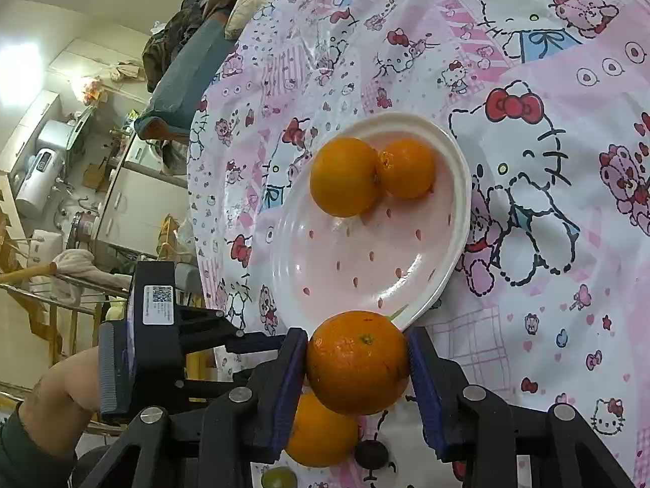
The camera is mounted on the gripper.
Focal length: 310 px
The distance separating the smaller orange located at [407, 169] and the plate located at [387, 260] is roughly 0.070 meters.
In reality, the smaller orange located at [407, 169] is 0.041 meters wide.
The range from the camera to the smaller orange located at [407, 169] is 0.204 meters.
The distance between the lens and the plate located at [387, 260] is 0.234 meters.
